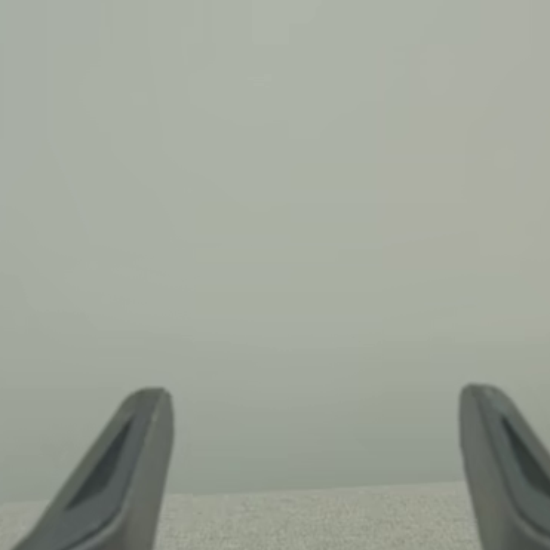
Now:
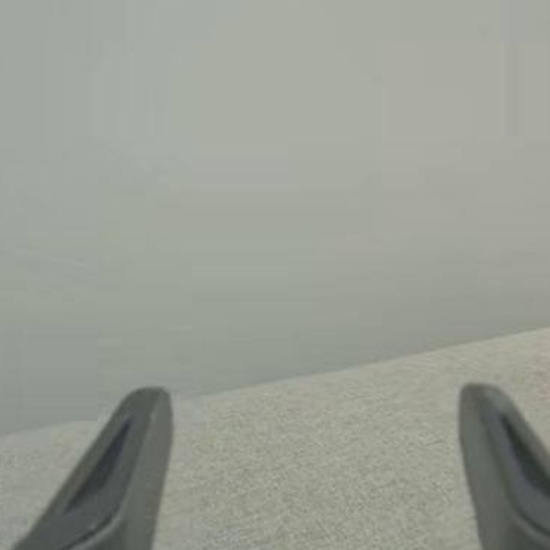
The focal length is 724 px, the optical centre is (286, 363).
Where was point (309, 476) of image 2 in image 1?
out of view
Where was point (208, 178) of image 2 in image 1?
out of view
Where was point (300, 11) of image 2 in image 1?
out of view
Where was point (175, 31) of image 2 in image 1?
out of view
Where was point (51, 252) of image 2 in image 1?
[442, 356]
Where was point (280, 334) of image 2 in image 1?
out of view
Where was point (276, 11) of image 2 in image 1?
out of view
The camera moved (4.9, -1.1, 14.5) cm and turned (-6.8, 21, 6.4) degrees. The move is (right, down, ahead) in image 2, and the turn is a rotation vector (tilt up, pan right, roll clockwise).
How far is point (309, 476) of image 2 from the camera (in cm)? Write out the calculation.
In image 1: out of view, so can't triangulate
Estimated depth ≈ 28.8 cm
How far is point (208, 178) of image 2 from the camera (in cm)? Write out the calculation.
In image 1: out of view, so can't triangulate
Estimated depth ≈ 46.5 cm
